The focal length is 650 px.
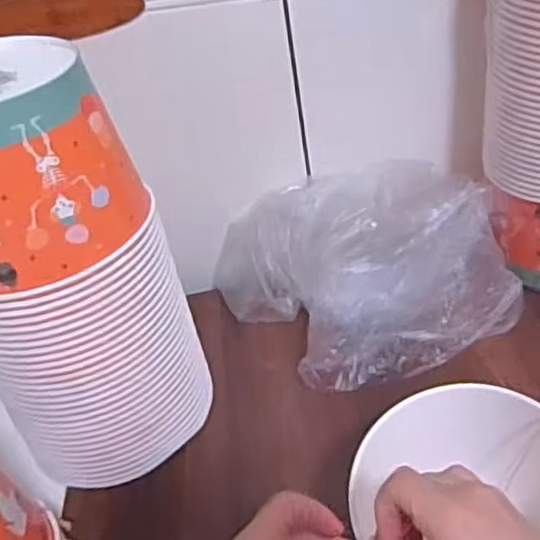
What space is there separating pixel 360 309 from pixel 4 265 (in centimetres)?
31.0

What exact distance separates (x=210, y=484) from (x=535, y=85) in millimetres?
473

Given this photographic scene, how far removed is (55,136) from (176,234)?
1.238 feet

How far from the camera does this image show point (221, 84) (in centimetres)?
71.2

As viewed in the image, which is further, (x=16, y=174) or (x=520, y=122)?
(x=520, y=122)

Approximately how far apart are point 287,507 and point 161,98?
0.471 meters

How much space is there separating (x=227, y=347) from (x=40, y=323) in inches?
9.55

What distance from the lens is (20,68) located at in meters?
0.505

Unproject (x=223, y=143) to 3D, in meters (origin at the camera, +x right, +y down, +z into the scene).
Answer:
(-0.048, -0.149, 0.761)

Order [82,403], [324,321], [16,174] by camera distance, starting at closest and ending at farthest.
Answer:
1. [16,174]
2. [82,403]
3. [324,321]

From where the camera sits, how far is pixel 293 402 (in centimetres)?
68.2

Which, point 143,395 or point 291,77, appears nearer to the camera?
point 143,395

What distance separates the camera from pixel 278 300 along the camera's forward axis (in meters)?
0.750

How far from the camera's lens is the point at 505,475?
1.500ft

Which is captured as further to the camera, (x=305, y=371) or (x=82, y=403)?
(x=305, y=371)

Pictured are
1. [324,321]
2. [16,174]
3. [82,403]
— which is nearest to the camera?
[16,174]

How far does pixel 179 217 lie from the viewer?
2.701 ft

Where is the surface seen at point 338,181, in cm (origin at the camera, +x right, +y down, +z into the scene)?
(7.7, -9.8, 69.9)

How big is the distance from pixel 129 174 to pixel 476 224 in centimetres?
36.9

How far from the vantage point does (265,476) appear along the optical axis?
2.072 feet

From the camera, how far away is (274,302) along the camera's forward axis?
75.2cm

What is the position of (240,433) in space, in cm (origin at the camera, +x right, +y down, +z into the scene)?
(-2.1, 15.3, 66.4)

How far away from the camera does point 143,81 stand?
696mm
